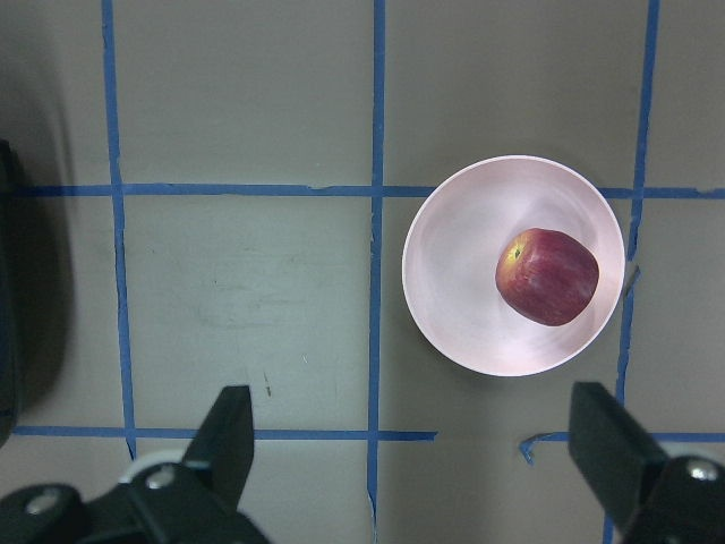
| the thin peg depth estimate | Can't see any thin peg |
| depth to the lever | Can't see any lever |
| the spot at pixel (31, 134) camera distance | 47.8 centimeters |
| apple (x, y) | (546, 274) |
